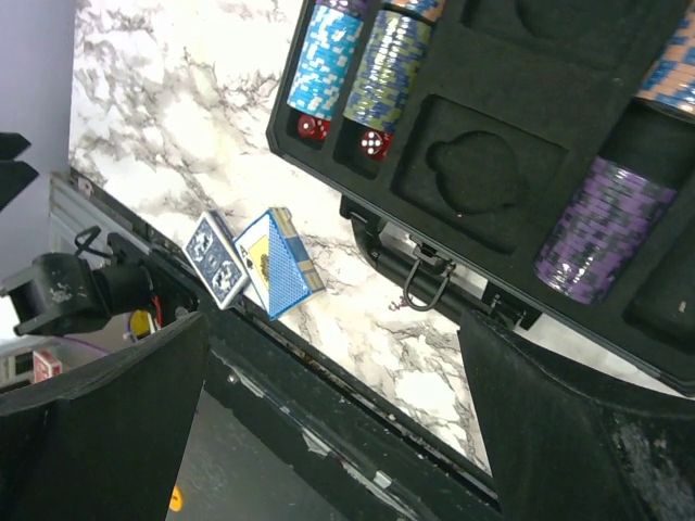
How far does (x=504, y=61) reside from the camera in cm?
23.3

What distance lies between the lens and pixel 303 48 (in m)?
0.291

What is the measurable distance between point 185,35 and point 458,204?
0.368 m

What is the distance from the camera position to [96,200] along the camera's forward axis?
2.111ft

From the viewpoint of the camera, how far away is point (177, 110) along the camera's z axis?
48.1 centimetres

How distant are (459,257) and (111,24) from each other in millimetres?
540

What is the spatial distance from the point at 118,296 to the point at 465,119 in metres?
0.450

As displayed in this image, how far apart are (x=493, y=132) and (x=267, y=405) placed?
367 mm

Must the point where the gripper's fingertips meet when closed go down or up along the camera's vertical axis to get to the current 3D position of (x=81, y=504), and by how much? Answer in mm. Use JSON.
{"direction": "down", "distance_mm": 25}

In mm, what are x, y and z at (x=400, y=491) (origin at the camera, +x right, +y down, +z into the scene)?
(46, 211, 392)

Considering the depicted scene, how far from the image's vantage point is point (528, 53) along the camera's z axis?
0.226 meters

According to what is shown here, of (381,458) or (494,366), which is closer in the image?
(494,366)

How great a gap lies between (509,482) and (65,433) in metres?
0.096

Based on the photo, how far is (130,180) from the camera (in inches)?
22.01

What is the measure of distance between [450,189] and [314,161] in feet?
0.341

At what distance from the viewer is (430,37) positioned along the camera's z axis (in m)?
0.254

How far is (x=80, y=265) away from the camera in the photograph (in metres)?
0.480

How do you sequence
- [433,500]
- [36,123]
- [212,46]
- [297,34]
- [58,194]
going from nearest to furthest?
[297,34] → [433,500] → [212,46] → [36,123] → [58,194]

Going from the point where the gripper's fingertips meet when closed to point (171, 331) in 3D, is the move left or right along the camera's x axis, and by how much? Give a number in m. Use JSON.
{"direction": "left", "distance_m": 0.046}

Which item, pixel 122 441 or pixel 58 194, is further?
pixel 58 194

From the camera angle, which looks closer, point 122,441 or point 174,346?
point 122,441

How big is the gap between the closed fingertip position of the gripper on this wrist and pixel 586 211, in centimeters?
14.5

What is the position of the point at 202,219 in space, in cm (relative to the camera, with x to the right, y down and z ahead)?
(-16.1, -4.7, 46.0)

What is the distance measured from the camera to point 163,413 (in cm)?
11.1

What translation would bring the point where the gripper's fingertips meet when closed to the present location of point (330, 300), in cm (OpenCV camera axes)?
(-1.3, 1.5, 25.1)

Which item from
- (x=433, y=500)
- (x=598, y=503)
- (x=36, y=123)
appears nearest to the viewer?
(x=598, y=503)

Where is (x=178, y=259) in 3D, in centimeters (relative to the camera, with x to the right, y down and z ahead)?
(-22.4, -0.5, 55.1)
